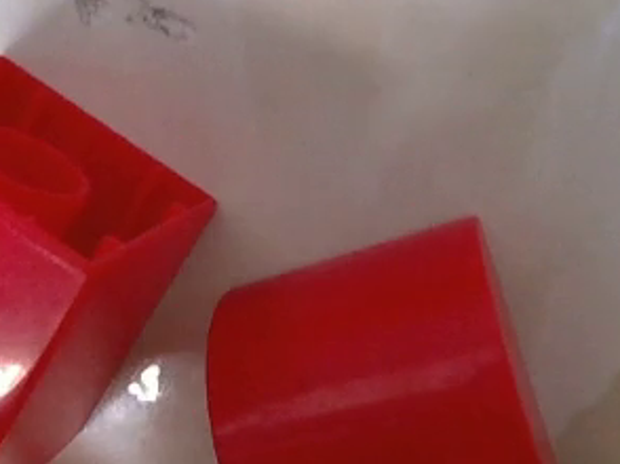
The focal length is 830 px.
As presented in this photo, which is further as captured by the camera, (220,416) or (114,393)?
(114,393)

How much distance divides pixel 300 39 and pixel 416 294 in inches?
1.28

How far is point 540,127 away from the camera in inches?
3.53

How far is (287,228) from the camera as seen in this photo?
9.9cm

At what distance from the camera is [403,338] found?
7.9cm

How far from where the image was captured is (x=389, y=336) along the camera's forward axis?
0.080 metres

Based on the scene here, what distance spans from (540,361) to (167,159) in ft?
0.164

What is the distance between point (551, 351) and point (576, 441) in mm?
12

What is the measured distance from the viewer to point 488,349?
0.076m

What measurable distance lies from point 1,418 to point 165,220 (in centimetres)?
2.5

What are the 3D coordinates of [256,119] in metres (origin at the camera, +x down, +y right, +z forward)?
(-0.013, -0.006, 0.097)

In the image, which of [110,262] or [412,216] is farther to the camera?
[412,216]

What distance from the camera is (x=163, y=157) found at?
0.327ft

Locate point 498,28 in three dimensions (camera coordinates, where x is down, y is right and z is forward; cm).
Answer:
(-2.2, 2.1, 8.8)

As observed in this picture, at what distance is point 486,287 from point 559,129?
0.073 feet

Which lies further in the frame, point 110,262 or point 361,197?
point 361,197

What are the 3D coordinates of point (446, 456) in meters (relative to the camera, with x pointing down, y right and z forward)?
(0.021, 0.013, 0.078)

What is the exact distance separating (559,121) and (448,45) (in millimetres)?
15

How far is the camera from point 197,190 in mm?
98

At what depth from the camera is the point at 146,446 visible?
0.109 m

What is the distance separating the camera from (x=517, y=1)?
0.087m
